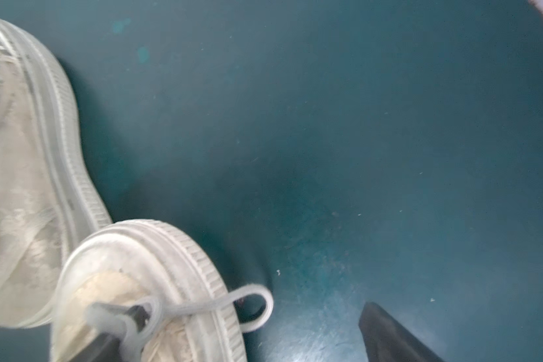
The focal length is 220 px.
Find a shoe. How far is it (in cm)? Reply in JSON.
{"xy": [16, 204], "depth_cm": 13.0}
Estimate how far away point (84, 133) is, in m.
0.21
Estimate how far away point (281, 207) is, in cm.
17.8
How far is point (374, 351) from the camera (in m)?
0.09
